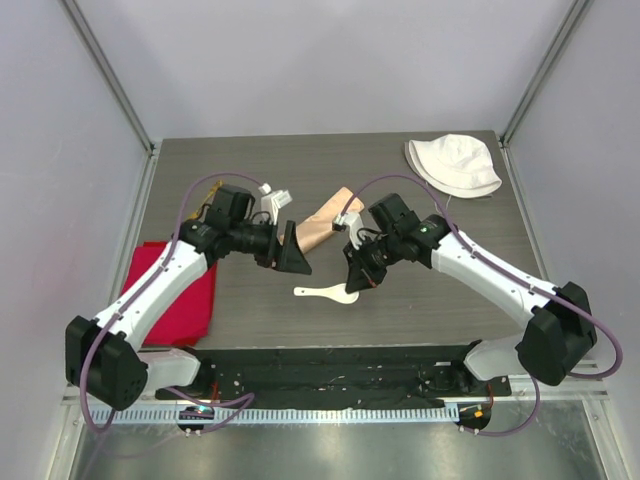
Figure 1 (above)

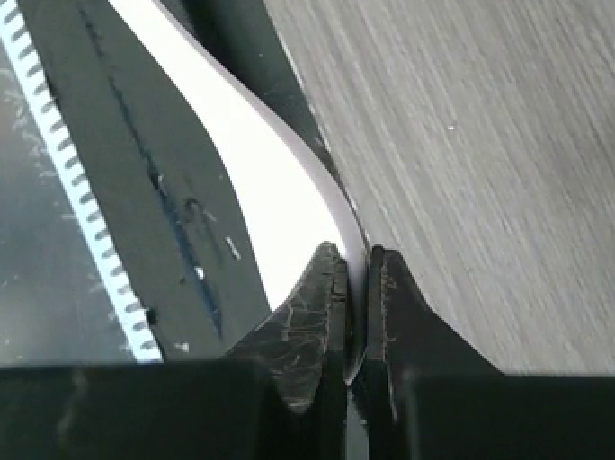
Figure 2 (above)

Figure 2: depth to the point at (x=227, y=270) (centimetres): 36.3
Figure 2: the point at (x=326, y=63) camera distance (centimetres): 30.5
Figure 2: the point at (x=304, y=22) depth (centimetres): 30.5
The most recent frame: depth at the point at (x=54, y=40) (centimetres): 38.6
